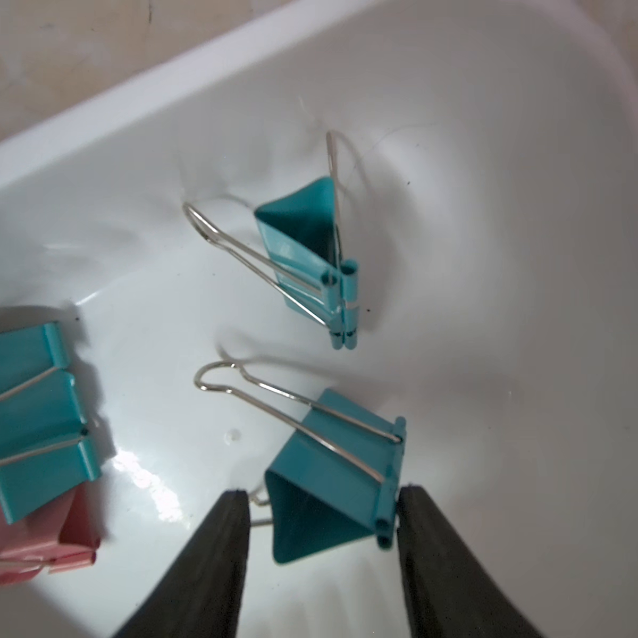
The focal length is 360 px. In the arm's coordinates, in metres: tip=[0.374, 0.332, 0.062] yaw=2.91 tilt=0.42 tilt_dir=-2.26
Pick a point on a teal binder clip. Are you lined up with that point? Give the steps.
Teal binder clip: pixel (334, 470)
Going straight down, the gripper lands at: (320, 518)
Error right in the picture ≈ 0.005 m
Error up in the picture ≈ 0.010 m
Picture right, in the arm's axes = (cos(yaw), sin(yaw)) = (cos(2.91), sin(2.91)) = (-0.973, 0.230)
Picture up, in the arm's axes = (-sin(yaw), cos(yaw)) = (-0.230, -0.973)
Move = error right × picture right + error up × picture up = 0.005 × (-0.973, 0.230) + 0.010 × (-0.230, -0.973) = (-0.007, -0.009) m
Target = tip + move = (0.374, 0.332) + (-0.007, -0.009) = (0.367, 0.323) m
Distance to move = √((-0.007)² + (-0.009)²) = 0.011 m
Lined up (within 0.02 m)? 0.011 < 0.02, so yes
